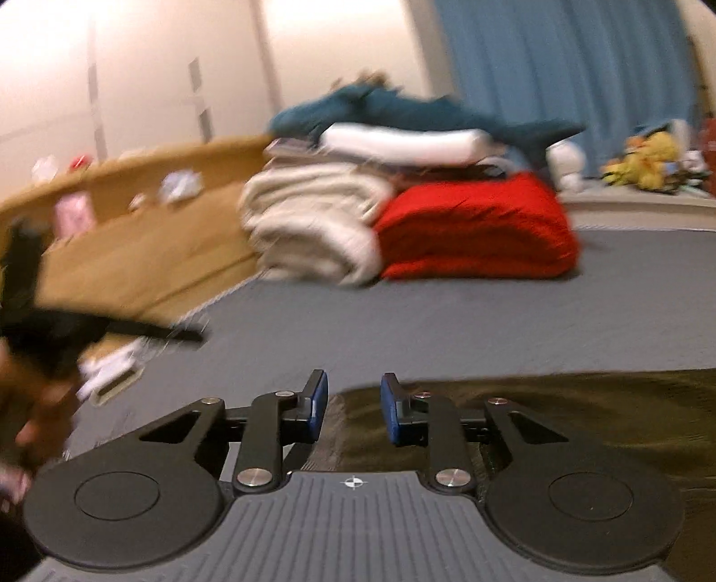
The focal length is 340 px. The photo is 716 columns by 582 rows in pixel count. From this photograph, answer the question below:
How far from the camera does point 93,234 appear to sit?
2.603 feet

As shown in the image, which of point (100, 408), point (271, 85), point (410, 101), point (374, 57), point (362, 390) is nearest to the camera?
point (362, 390)

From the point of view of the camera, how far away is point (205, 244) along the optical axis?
45.04 inches

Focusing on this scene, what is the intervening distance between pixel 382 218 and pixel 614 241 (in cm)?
88.9

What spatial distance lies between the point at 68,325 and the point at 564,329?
0.76 m

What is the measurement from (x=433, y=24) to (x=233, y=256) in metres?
1.61

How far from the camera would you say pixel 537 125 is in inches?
31.60

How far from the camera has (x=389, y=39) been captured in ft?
4.02

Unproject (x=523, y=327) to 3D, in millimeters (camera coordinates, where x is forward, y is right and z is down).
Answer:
(658, 353, 75)

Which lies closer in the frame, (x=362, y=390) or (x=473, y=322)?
(x=362, y=390)

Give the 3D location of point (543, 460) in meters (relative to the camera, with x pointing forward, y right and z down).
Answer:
(0.056, 0.039, 0.035)

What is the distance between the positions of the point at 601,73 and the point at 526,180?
1.28 metres

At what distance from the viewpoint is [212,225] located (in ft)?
3.81

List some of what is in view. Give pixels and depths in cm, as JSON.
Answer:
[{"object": "pants", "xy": [583, 417], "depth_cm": 35.8}]

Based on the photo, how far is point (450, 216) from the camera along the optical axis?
0.83 metres

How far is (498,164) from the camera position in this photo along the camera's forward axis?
0.87 meters

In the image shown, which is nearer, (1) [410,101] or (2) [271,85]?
(1) [410,101]

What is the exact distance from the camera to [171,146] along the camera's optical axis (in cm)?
98.8
